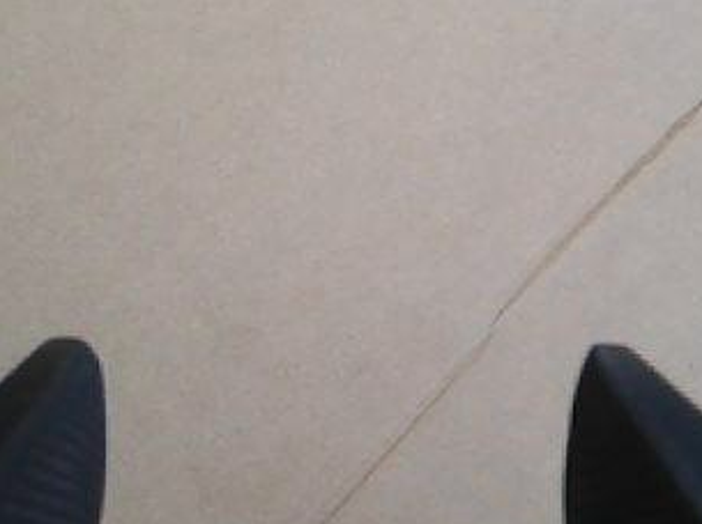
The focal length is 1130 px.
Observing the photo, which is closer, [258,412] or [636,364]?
[636,364]

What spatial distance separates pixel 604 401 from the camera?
10.9cm

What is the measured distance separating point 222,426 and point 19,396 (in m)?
0.209

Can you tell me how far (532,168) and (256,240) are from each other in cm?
8.2

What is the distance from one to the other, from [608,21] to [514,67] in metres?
0.033

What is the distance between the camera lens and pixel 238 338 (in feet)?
1.041

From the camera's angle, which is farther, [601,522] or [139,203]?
[139,203]

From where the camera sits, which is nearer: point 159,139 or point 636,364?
point 636,364

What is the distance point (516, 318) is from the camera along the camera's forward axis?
0.318 metres

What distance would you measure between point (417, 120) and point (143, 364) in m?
0.105

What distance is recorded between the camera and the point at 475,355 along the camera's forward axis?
1.036ft

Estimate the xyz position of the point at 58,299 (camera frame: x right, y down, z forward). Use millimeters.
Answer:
(-82, 10, 321)

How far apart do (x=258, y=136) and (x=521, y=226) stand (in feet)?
0.264

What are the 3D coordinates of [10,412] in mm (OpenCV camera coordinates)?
(-30, 13, 101)

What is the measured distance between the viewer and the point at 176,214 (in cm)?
32.7

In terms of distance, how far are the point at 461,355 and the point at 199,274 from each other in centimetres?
7.6

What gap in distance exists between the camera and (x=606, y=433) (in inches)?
4.31

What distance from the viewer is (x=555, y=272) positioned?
321 mm

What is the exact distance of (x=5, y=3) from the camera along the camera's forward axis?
0.346 m

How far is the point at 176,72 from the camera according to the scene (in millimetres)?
339

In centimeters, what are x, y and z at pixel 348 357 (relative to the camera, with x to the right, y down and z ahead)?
(-0.1, 2.6, 31.6)
